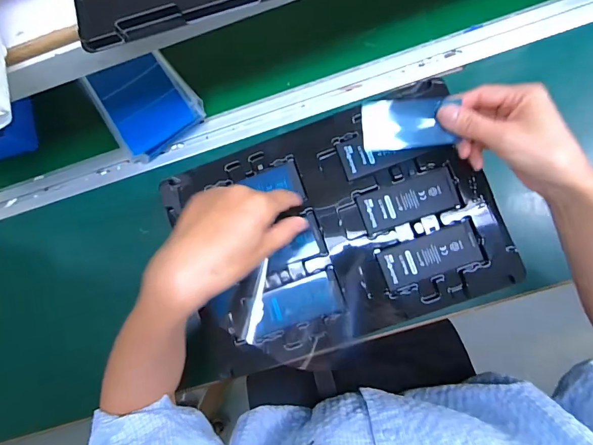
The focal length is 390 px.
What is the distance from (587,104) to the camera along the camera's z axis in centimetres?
48.8

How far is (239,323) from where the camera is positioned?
33.0 cm

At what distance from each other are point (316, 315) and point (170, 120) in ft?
1.007

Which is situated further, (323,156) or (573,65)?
(573,65)

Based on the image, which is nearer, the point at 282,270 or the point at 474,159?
the point at 474,159

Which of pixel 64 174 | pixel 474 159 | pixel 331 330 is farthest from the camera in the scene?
pixel 64 174

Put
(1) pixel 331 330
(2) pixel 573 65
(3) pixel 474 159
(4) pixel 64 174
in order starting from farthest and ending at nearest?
(4) pixel 64 174
(2) pixel 573 65
(1) pixel 331 330
(3) pixel 474 159

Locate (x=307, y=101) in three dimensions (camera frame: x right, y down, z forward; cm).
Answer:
(1.5, -16.5, 53.8)

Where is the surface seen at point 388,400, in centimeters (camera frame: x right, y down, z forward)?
(9.0, 17.3, 38.2)

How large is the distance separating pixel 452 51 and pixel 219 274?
437mm

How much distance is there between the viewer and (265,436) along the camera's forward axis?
38.3 centimetres

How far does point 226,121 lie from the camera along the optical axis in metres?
0.545

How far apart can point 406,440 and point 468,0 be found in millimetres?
537

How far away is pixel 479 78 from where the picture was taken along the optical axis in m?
0.512

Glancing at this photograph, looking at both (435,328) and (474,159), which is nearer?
(474,159)

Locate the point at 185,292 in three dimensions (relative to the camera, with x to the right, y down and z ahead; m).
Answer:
(-0.080, 0.050, 0.284)

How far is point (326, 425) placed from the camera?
34.6 cm

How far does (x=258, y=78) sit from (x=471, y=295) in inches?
15.88

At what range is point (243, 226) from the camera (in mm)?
302

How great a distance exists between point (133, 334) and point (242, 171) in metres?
0.200

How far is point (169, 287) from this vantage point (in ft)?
0.937

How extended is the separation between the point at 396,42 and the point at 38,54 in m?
0.434

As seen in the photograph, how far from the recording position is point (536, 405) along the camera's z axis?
1.084 feet
